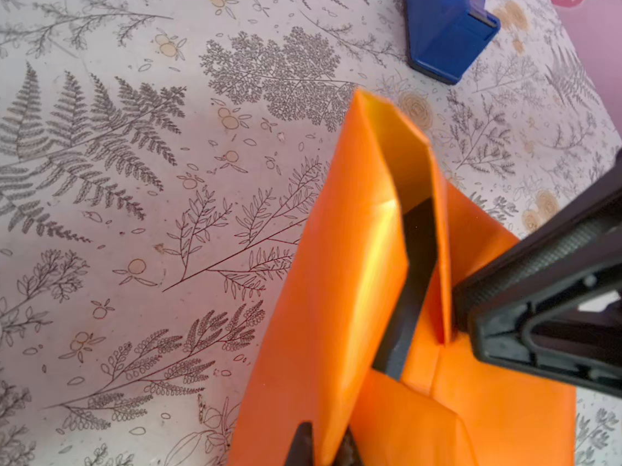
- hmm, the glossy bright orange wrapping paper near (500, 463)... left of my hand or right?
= right
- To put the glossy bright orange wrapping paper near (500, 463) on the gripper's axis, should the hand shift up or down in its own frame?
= down
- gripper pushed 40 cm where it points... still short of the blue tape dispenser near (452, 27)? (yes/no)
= no
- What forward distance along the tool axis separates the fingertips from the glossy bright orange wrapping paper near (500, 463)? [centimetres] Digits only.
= 0.5
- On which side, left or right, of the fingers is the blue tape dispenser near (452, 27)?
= right
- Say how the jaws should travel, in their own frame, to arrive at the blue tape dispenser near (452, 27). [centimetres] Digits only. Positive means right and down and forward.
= [10.7, -8.6, 29.2]
